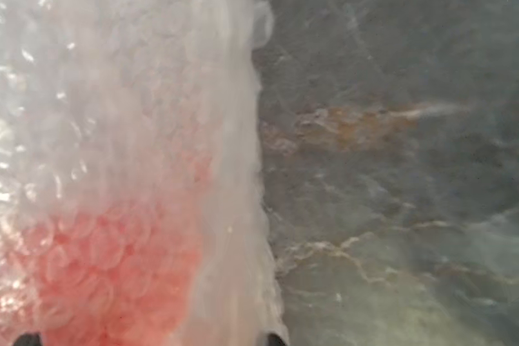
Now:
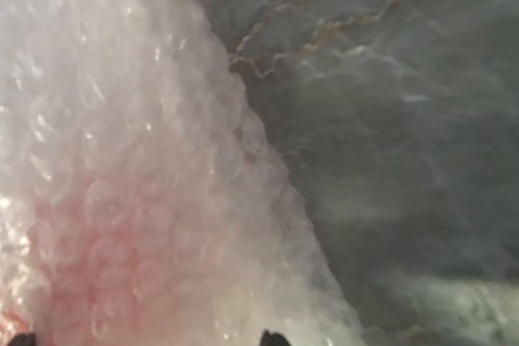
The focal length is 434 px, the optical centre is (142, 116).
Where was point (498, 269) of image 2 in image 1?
out of view
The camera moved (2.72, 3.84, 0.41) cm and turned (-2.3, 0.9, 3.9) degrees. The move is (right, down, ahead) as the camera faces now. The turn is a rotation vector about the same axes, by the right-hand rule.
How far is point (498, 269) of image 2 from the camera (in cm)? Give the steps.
Same point in image 1: out of view, so can't triangulate
Estimated depth ≈ 7.5 cm
